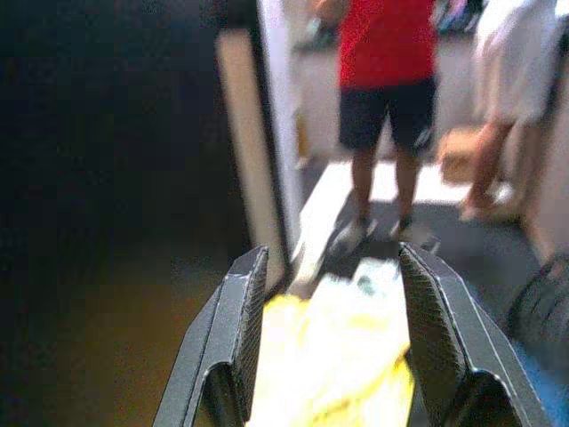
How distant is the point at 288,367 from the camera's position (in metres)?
0.445

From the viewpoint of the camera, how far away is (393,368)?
0.369 meters

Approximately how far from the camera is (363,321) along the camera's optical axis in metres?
0.435

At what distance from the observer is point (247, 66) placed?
0.997 metres

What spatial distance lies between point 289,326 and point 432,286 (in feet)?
1.512

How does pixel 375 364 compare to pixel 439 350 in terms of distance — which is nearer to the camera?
pixel 439 350

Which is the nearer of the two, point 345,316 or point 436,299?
point 436,299

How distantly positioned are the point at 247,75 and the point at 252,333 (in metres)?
1.011

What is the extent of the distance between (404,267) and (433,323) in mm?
24

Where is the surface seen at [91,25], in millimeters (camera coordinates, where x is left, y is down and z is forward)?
(135, -129, 246)

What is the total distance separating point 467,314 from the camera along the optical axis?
0.250ft

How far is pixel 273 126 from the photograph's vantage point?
3.724 ft

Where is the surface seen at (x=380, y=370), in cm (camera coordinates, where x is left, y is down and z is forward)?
(-9.4, 15.9, 36.6)

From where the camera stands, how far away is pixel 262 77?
1.065 m

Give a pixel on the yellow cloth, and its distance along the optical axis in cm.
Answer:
(343,357), 40.6 cm

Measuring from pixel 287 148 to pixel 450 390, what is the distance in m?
1.213

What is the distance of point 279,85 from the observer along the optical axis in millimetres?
1160
